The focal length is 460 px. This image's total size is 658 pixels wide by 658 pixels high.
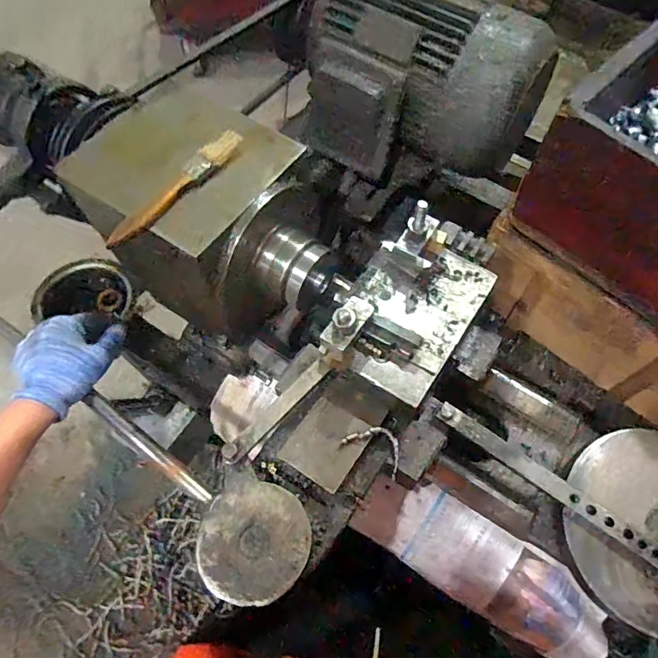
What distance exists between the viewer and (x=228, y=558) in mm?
399

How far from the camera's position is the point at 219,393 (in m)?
0.643

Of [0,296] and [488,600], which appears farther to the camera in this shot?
[0,296]

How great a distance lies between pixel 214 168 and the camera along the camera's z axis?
1.413 feet

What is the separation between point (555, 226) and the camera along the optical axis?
523 mm

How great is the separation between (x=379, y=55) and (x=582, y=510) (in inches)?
21.81

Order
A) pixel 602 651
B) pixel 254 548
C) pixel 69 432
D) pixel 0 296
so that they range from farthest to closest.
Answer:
1. pixel 69 432
2. pixel 0 296
3. pixel 602 651
4. pixel 254 548

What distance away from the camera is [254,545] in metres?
0.401

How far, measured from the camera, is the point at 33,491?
128.7cm

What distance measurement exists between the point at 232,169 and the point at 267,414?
0.345 metres

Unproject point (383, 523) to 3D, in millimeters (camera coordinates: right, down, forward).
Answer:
(68, 236, 544)

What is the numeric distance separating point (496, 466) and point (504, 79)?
17.29 inches

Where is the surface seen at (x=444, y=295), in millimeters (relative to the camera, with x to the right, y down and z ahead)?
(123, -33, 481)

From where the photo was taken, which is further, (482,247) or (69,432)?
(69,432)

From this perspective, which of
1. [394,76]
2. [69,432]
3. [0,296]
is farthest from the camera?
[69,432]

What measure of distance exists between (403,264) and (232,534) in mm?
307

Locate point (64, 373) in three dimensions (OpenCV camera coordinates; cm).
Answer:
(-25.4, 4.6, 47.0)

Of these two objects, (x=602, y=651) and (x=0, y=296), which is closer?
(x=602, y=651)

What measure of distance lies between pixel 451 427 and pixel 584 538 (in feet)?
0.520

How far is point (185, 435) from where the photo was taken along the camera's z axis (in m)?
0.697

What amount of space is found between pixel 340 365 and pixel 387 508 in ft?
0.674

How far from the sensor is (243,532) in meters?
0.408

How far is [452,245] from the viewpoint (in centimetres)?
53.9
